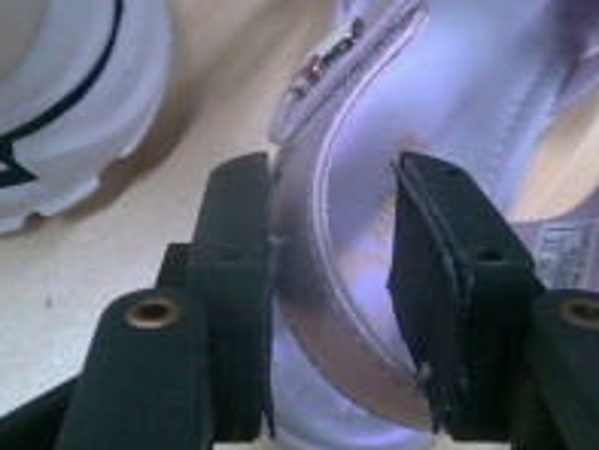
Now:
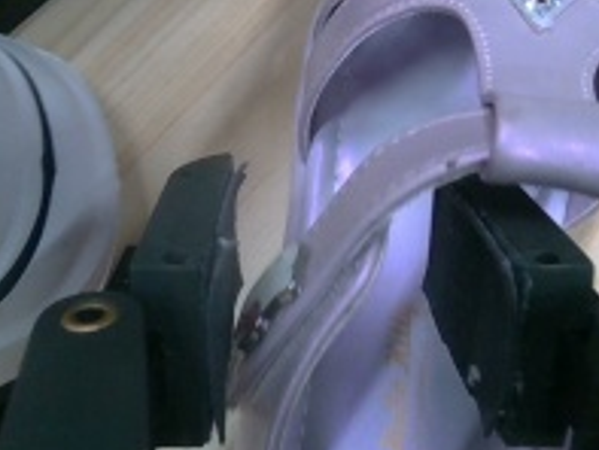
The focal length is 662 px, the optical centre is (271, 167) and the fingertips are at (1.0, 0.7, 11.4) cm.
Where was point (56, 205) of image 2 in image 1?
[121, 37]
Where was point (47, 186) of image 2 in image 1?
[116, 19]
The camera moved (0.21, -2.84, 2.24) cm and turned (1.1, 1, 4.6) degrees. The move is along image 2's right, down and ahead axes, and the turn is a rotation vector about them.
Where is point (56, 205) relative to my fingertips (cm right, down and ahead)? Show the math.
Same point in image 1: (121, 37)
Lens distortion: small
Without the rotation = (121, 37) rotated by (-1.1, -1, -4.6) degrees = (100, 63)
Shift in y = 63 - 205 = -142 px
Pixels from centre = 63 - 167 = -104 px
Depth = (focal length · move down - pixels from centre · move ahead) / shift = (662 · (-2.84) - (-104) · 2.24) / (-142) = (-1880.08 - (-232.96)) / (-142) = -1647.12 / (-142) = 11.6 cm
Right of the camera = (x - centre x) · depth / focal length = (56 - 271) · 11.6 / 662 = -3.8 cm
Down from the camera = (y - centre y) · depth / focal length = (205 - 167) · 11.6 / 662 = 0.7 cm
Offset = (right, down, depth) - fingertips = (-3.8, 0.7, 11.6) - (1.0, 0.7, 11.4) = (-4.8, 0.0, 0.2) cm
Between the fingers? maybe
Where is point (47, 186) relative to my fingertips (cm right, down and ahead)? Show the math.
Same point in image 1: (116, 19)
Lens distortion: small
Without the rotation = (116, 19) rotated by (-1.1, -1, -4.6) degrees = (94, 45)
Shift in y = 45 - 186 = -141 px
Pixels from centre = 45 - 167 = -122 px
Depth = (focal length · move down - pixels from centre · move ahead) / shift = (662 · (-2.84) - (-122) · 2.24) / (-141) = (-1880.08 - (-273.28)) / (-141) = -1606.8 / (-141) = 11.4 cm
Right of the camera = (x - centre x) · depth / focal length = (47 - 271) · 11.4 / 662 = -3.9 cm
Down from the camera = (y - centre y) · depth / focal length = (186 - 167) · 11.4 / 662 = 0.3 cm
Offset = (right, down, depth) - fingertips = (-3.9, 0.3, 11.4) - (1.0, 0.7, 11.4) = (-4.9, -0.4, 0.0) cm
Between the fingers? maybe
